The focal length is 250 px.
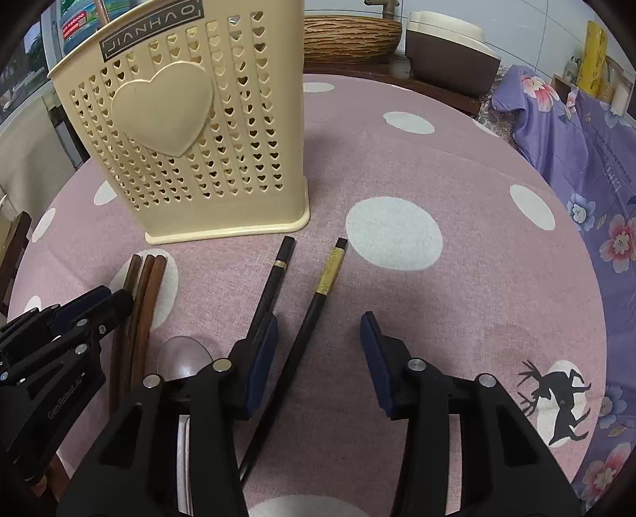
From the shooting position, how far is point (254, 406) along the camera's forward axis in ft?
0.224

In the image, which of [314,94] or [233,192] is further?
[314,94]

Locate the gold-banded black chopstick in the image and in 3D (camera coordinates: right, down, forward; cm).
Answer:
(314, 314), at (-0.2, 3.0, 12.8)

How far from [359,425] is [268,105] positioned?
0.154 metres

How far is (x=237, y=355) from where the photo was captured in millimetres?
84

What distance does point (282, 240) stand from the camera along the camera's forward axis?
159 millimetres

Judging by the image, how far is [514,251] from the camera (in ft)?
0.502

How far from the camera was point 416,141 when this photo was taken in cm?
23.8

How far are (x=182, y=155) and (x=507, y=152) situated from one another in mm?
382

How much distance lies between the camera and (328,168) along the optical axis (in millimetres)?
203

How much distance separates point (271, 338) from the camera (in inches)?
4.08

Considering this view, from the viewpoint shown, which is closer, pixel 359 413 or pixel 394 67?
pixel 359 413

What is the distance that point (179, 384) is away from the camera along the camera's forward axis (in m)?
0.069

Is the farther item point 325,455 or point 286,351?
point 286,351

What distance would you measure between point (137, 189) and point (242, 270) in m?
0.089

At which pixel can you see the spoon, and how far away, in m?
[185,356], 0.102 m

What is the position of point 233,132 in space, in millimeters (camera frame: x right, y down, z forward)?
(-40, -60, 100)

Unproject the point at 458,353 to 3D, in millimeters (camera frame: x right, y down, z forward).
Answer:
(79, 54, 115)

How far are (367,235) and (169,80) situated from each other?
0.147 m
